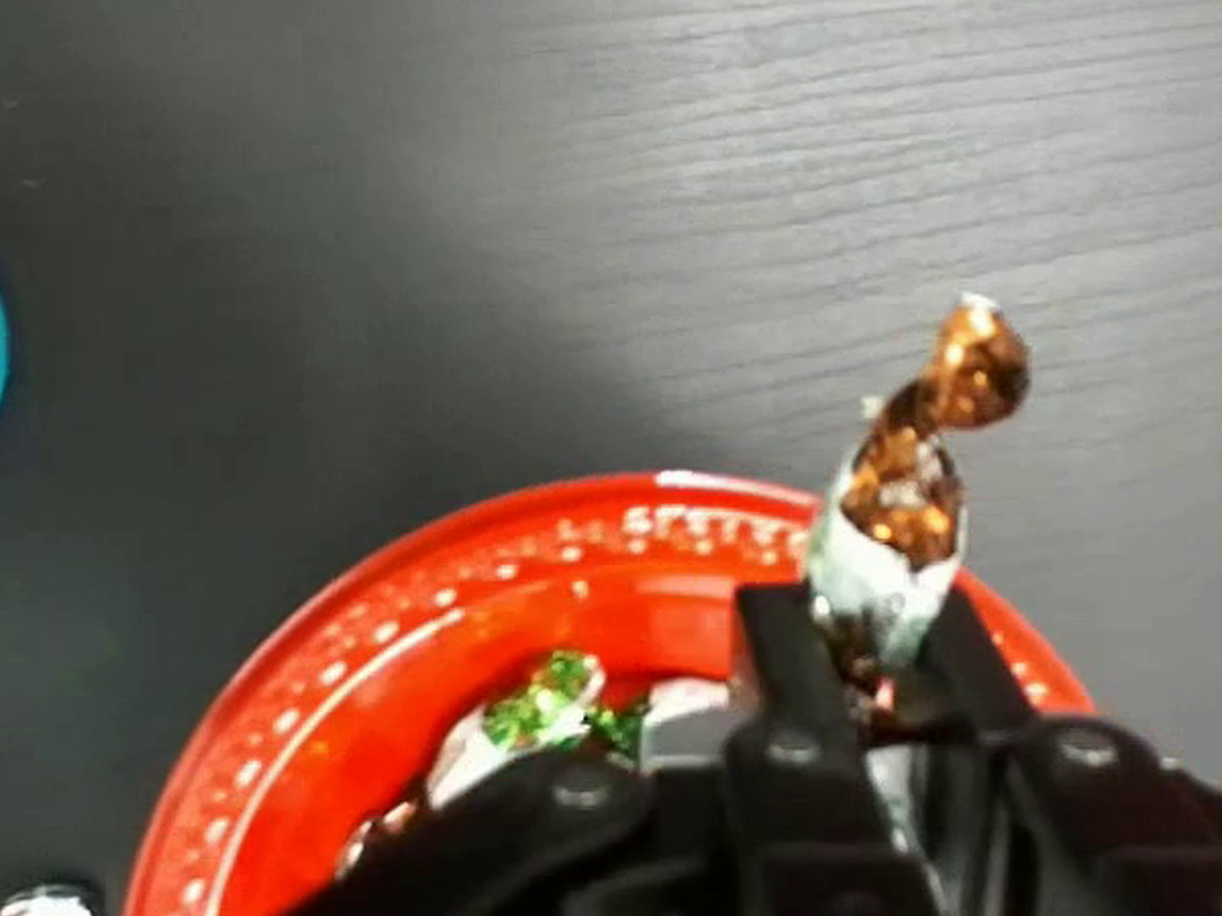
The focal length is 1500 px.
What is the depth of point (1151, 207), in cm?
29.1
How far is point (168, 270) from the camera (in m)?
0.286
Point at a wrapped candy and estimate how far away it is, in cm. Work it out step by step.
Position in the image: (892, 545)
Edges: (847, 460), (963, 510)
Span in pixels = √((963 - 847)² + (510 - 460)²) = 126 px
True span ≈ 1.3 cm
Distance from the camera = focal length × true span / span in pixels = 1500 × 1.3 / 126 = 15.5 cm
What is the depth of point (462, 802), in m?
0.120
